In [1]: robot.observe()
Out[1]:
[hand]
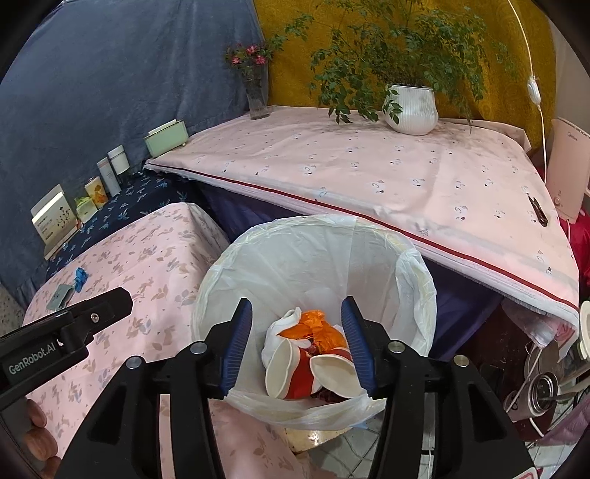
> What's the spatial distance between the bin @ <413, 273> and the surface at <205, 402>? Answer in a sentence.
Measured point to point, the bin @ <413, 273> and the surface at <205, 402> are 0.216 metres apart.
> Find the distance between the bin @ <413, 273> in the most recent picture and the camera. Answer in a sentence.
The bin @ <413, 273> in the most recent picture has a depth from the camera of 0.211 metres.
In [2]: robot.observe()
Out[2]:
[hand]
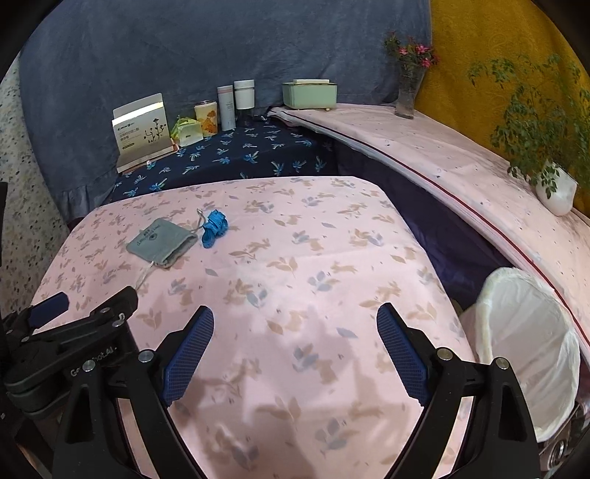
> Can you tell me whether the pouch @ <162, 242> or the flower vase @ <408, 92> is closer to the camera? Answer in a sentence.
Comparing how far the pouch @ <162, 242> and the flower vase @ <408, 92> are from the camera, the nearer is the pouch.
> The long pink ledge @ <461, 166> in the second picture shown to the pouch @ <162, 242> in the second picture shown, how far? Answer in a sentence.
The long pink ledge @ <461, 166> in the second picture shown and the pouch @ <162, 242> in the second picture shown are 0.643 metres apart.
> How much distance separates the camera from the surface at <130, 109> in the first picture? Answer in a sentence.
The range from the camera to the surface at <130, 109> in the first picture is 0.683 metres.
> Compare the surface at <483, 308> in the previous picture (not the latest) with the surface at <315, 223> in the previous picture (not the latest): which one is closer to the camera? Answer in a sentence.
Depth-wise, of the surface at <483, 308> in the previous picture (not the latest) and the surface at <315, 223> in the previous picture (not the latest), the nearer is the surface at <315, 223> in the previous picture (not the latest).
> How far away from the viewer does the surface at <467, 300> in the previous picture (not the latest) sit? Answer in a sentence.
The surface at <467, 300> in the previous picture (not the latest) has a depth from the camera of 0.395 metres.
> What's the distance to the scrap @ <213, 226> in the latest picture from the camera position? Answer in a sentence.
From where the picture was taken, the scrap @ <213, 226> in the latest picture is about 0.284 metres away.
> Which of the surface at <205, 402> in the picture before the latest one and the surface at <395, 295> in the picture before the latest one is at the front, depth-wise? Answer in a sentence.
Between the surface at <205, 402> in the picture before the latest one and the surface at <395, 295> in the picture before the latest one, the lens is nearest to the surface at <205, 402> in the picture before the latest one.
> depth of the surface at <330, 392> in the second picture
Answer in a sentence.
From the look of it, the surface at <330, 392> in the second picture is 0.158 metres from the camera.
